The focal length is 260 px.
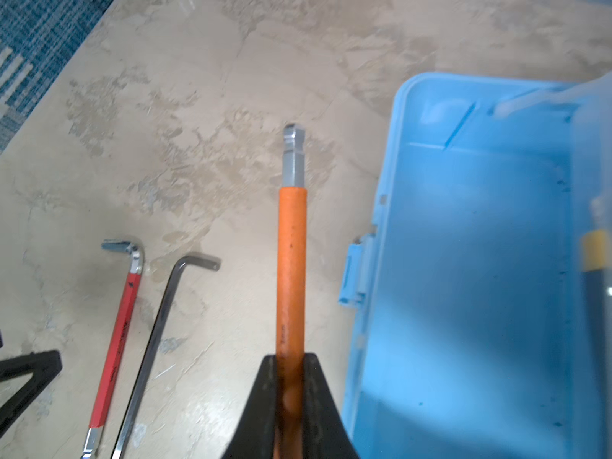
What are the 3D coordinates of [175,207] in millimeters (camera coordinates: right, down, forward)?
(-141, -22, 269)

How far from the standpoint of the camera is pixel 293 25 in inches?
12.26

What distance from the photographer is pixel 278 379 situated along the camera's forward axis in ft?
0.283

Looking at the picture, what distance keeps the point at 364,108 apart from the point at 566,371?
0.253 m

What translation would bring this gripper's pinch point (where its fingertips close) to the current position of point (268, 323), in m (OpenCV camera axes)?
(-0.026, 0.028, 0.132)

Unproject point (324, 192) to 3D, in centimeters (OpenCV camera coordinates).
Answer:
(1.7, -3.3, 25.2)

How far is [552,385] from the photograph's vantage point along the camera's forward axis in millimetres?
193

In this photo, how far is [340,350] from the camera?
21.5 cm

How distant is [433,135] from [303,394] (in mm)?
225

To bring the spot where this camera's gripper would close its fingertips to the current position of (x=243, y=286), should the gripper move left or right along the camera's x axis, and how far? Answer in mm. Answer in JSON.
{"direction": "left", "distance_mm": 51}

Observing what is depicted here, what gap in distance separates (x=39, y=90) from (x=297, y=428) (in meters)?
0.592

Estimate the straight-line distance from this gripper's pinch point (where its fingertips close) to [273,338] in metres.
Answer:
0.135

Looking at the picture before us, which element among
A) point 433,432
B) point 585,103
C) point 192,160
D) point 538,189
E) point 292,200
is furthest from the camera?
point 192,160

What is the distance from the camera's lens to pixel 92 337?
0.244 m

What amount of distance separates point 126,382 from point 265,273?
15.9 centimetres

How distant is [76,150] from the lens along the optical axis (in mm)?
309

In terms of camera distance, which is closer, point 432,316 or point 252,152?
point 432,316

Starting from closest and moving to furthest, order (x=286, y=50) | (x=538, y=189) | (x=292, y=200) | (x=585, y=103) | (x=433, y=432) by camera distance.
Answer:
(x=292, y=200) → (x=585, y=103) → (x=433, y=432) → (x=538, y=189) → (x=286, y=50)

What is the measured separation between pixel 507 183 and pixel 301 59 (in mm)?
239

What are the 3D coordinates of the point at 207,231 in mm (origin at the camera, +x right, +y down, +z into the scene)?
(-101, 2, 257)

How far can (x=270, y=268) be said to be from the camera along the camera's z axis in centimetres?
23.9

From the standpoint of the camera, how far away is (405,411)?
199mm

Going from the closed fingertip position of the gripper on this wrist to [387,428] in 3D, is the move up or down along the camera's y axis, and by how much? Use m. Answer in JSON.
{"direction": "down", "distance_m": 0.089}

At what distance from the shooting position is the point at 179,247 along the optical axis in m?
0.256

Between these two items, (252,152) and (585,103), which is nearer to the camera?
(585,103)

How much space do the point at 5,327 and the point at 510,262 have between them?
49.4 cm
